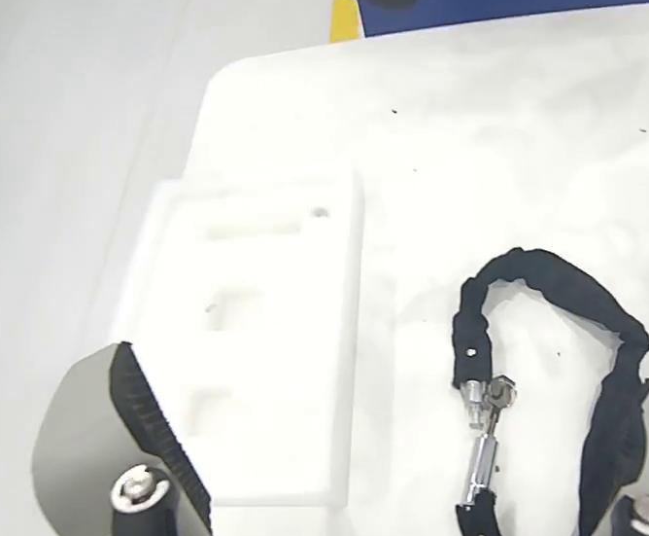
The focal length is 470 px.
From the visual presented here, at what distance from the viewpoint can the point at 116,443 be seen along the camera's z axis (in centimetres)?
9.3

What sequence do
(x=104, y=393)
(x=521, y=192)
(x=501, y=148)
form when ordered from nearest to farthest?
(x=104, y=393), (x=521, y=192), (x=501, y=148)

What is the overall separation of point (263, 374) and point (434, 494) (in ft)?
0.517

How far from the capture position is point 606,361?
0.322 meters

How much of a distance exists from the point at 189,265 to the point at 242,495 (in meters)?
0.220

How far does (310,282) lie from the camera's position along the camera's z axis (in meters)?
0.397

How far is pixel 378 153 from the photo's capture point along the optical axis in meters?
0.516

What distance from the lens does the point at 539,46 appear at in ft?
1.794

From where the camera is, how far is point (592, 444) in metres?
0.284

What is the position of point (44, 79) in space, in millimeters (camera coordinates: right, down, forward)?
(-1098, -732, 2127)

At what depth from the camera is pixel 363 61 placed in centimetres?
61.2

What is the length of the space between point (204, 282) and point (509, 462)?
11.74 inches

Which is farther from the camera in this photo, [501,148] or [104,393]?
[501,148]

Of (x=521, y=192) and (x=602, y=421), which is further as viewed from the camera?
(x=521, y=192)

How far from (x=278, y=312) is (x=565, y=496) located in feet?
0.855

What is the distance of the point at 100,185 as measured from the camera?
164.0cm

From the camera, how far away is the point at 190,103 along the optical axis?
176.5 centimetres

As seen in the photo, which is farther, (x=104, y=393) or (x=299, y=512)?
(x=299, y=512)

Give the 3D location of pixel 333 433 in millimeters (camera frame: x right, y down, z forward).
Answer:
(5, 112, 310)

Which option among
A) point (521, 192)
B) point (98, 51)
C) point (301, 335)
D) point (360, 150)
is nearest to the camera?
point (301, 335)

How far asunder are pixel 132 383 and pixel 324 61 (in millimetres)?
593

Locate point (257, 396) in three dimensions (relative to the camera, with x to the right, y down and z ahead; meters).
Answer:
(-0.051, 0.096, 0.351)

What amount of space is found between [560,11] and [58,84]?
1.988 metres
